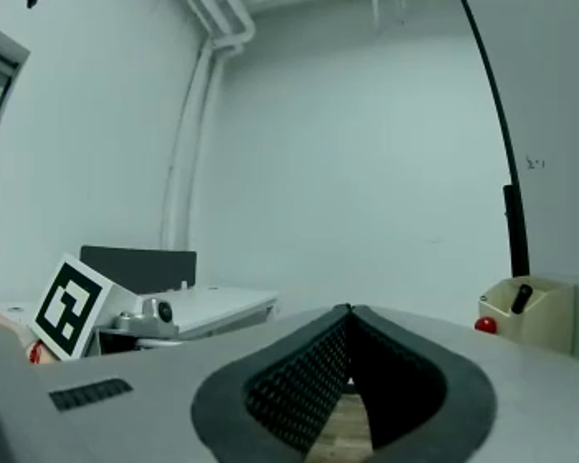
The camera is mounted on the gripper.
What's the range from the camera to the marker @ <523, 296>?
Around 22cm
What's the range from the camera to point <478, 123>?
Around 141cm
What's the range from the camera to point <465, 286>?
Around 149cm
